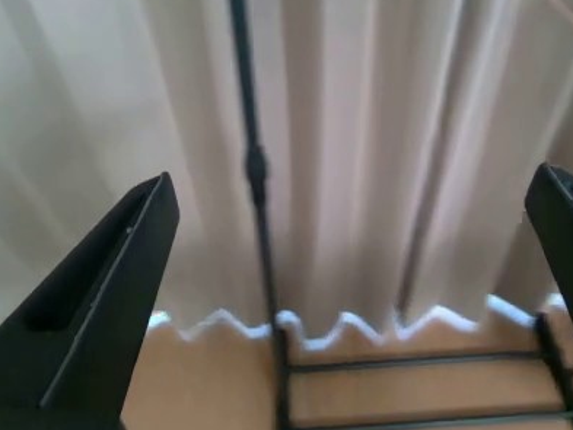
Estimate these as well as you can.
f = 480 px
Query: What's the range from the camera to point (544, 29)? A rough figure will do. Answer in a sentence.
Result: From the lens, point (544, 29) is about 28 inches away.
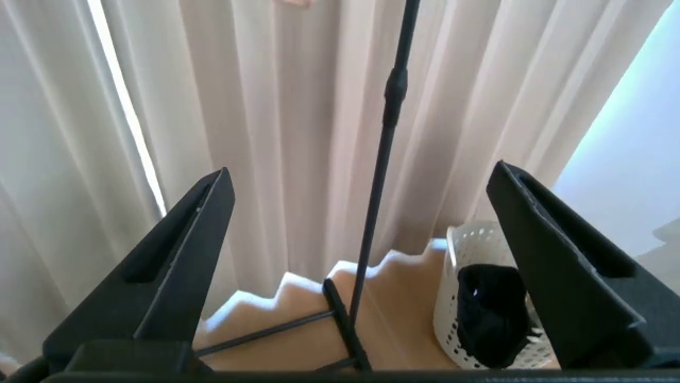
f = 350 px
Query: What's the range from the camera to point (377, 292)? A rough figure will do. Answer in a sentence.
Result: From the lens, point (377, 292) is about 48 inches away.
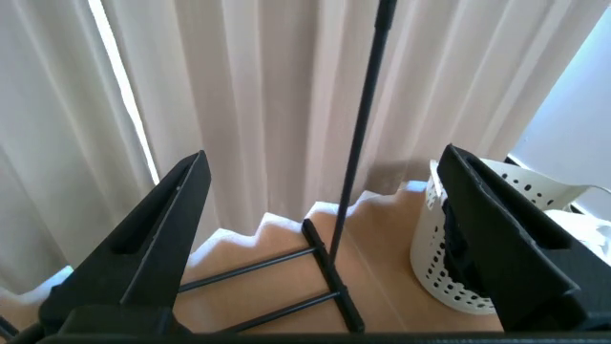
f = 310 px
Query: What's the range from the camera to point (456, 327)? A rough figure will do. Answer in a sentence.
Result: From the lens, point (456, 327) is about 34 inches away.
